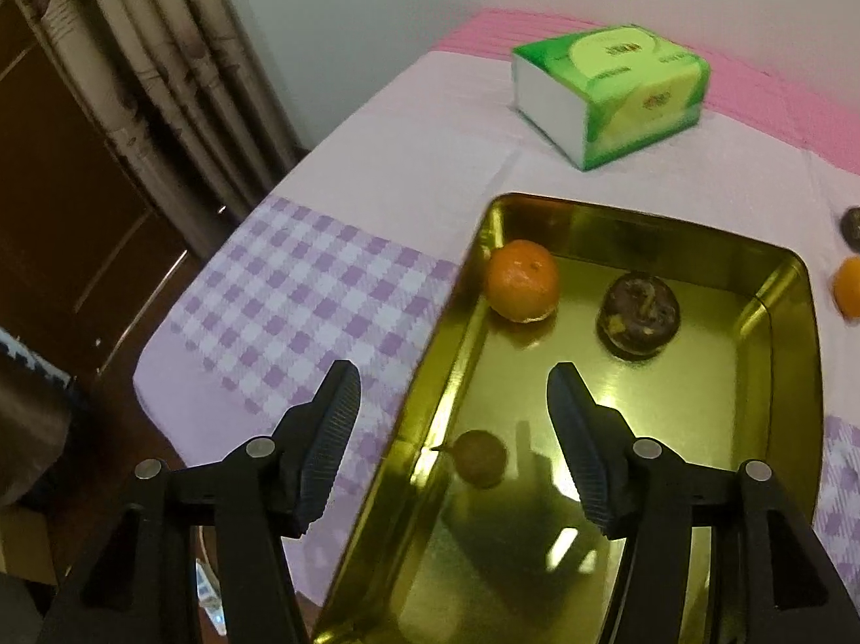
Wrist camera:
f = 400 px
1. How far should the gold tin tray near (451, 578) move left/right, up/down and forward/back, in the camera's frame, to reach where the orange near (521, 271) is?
Right 3.3 cm / up 13.9 cm / forward 4.9 cm.
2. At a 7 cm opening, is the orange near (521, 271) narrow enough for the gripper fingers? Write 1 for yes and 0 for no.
1
